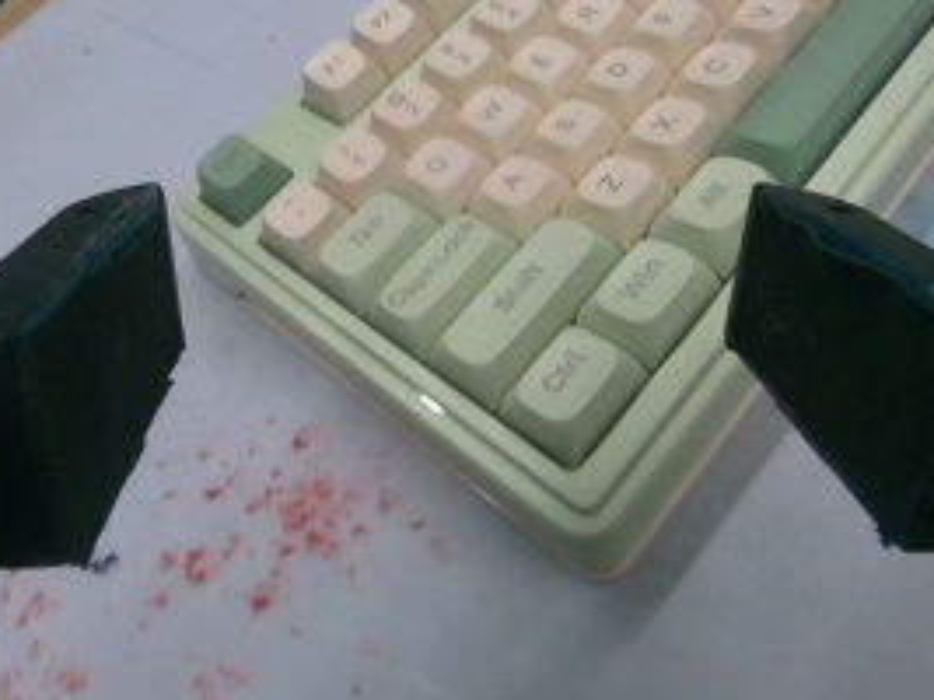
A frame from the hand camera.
object width the ctrl key near (578, 386)	2.2 centimeters
sensor-to-green space bar near (816, 96) distance	15.3 centimeters
larger camera distance the keyboard near (687, 29) or the ctrl key near (578, 386)	The keyboard
